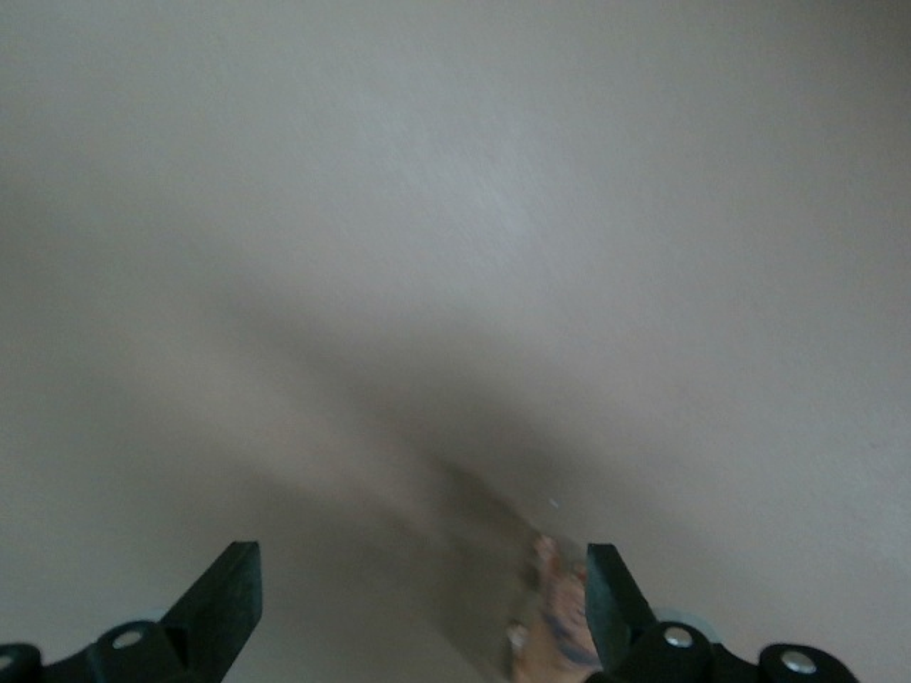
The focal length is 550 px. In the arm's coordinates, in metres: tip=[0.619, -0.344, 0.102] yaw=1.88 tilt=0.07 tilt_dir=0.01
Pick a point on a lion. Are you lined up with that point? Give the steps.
Lion: pixel (558, 621)
Going straight down, the gripper lands at: (444, 437)
Gap right in the image ≈ 0.051 m
Gap up in the image ≈ -0.074 m
Image right, in the arm's axes = (cos(yaw), sin(yaw)) = (cos(1.88), sin(1.88)) = (-0.304, 0.953)
Image up, in the arm's axes = (-sin(yaw), cos(yaw)) = (-0.953, -0.304)
Move = gap right × image right + gap up × image up = 0.051 × (-0.304, 0.953) + (-0.074) × (-0.953, -0.304) = (0.055, 0.071) m
Target = tip + move = (0.619, -0.344) + (0.055, 0.071) = (0.674, -0.273) m
Distance to move = √(0.055² + 0.071²) = 0.090 m
Lined up (within 0.02 m)? 0.090 ≥ 0.02, so no
